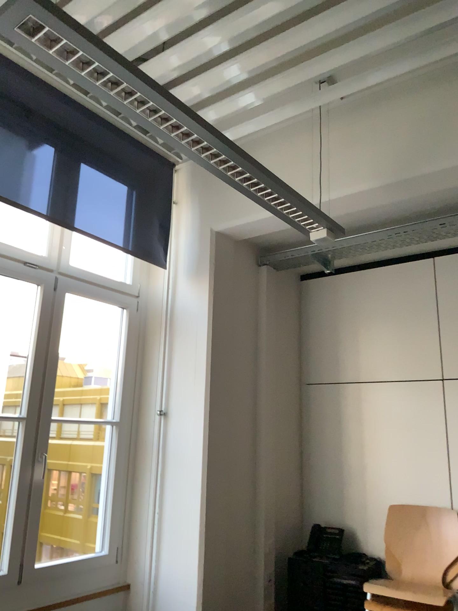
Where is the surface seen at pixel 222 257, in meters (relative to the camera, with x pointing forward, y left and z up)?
(3.32, 0.04, 0.27)

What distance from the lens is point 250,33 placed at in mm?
2109

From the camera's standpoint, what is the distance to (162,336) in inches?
127

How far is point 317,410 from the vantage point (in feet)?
12.1

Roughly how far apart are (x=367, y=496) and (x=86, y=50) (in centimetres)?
308

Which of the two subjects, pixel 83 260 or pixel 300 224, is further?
pixel 83 260

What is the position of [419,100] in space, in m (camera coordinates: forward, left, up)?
(2.54, -0.95, 0.99)

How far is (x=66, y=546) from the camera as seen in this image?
11.2 feet

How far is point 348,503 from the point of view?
3404 mm

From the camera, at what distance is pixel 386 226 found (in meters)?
3.00

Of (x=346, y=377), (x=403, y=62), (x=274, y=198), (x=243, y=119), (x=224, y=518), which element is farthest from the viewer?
(x=346, y=377)

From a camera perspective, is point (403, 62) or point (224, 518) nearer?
point (403, 62)

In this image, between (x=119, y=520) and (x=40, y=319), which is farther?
(x=119, y=520)

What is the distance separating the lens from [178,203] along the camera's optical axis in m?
3.45

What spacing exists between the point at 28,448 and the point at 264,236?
1.88 metres

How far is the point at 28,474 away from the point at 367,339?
7.60ft

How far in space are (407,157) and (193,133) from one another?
133 centimetres

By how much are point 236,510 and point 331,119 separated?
2.35 metres

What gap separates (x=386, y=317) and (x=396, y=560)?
152cm

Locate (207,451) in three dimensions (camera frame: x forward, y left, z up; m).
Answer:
(2.91, 0.12, -0.87)

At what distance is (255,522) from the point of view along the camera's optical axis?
316 centimetres

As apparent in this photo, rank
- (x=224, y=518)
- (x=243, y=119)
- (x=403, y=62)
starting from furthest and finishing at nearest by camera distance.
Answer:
1. (x=224, y=518)
2. (x=243, y=119)
3. (x=403, y=62)

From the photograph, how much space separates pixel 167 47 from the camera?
2197 millimetres
